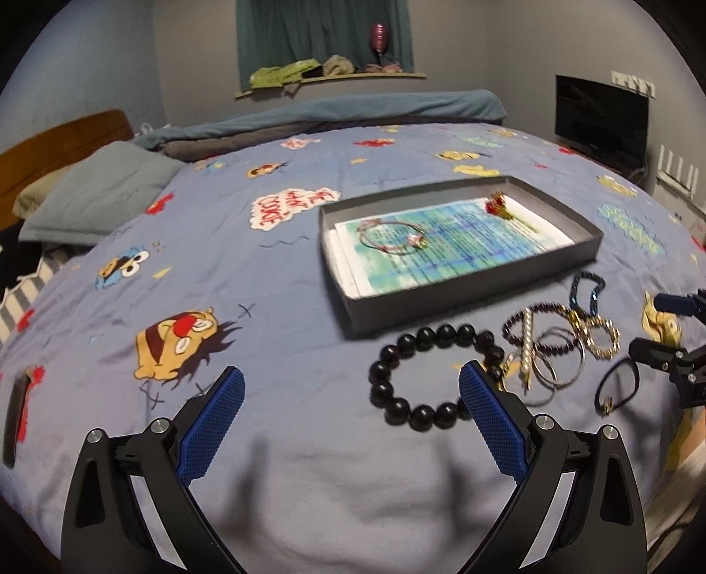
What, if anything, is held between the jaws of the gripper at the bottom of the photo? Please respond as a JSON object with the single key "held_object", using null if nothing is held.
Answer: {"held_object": null}
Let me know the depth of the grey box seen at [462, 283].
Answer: 18.7 centimetres.
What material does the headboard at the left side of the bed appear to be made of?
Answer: Wood
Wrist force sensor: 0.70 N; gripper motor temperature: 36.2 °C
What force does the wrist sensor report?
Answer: 0.70 N
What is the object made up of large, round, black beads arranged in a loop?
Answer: A beaded bracelet
